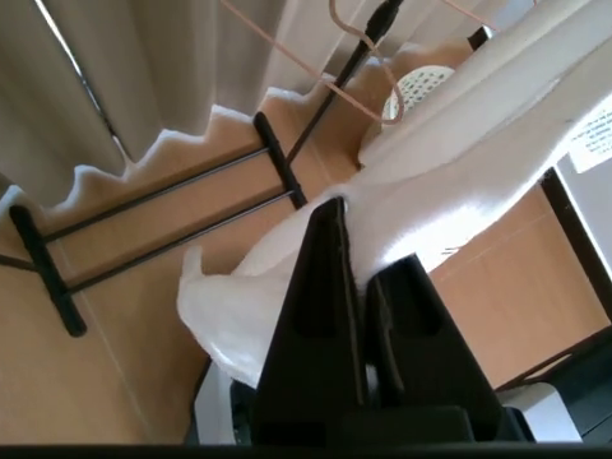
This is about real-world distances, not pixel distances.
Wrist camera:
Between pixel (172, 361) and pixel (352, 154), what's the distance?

34.3 inches

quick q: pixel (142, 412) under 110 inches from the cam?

yep

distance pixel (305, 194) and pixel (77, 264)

27.6 inches

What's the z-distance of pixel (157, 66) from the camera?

34.8 inches

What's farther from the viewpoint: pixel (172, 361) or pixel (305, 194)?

pixel (305, 194)

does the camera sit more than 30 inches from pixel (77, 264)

yep

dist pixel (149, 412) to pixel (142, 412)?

0.8 inches

